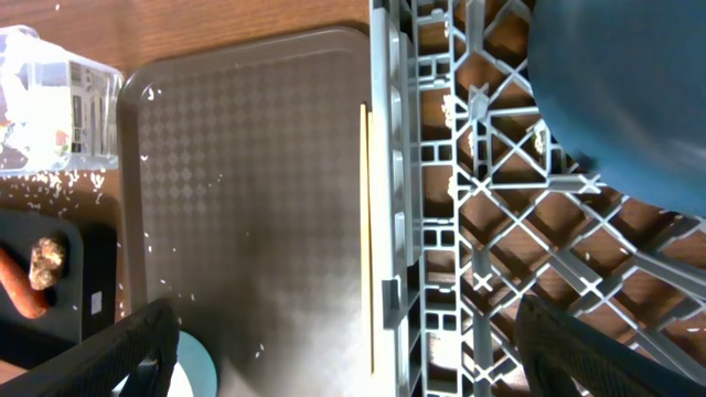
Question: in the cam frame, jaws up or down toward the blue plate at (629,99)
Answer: up

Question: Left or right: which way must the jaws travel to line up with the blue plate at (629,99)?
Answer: right

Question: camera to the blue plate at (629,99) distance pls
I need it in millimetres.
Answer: 168

